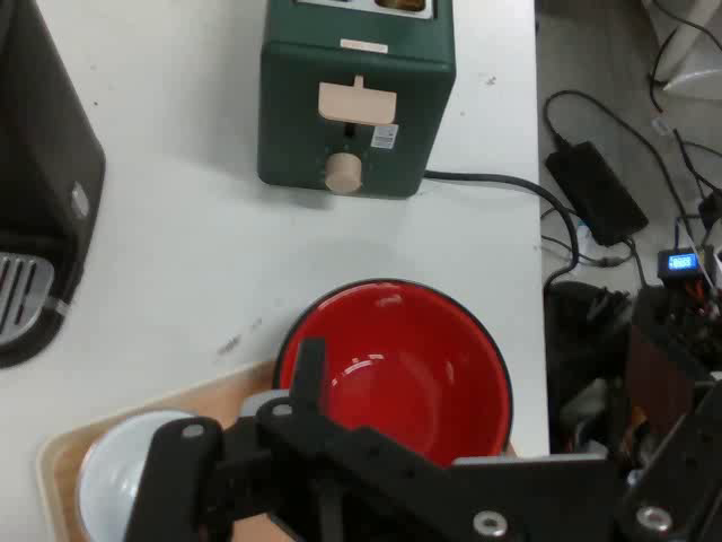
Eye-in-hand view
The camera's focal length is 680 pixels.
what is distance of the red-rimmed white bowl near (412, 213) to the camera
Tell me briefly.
I can't see the red-rimmed white bowl here.
From this vantage point, how far off is point (234, 413)? Tell me briefly.
Point (234, 413) has a depth from the camera of 48.0 cm.
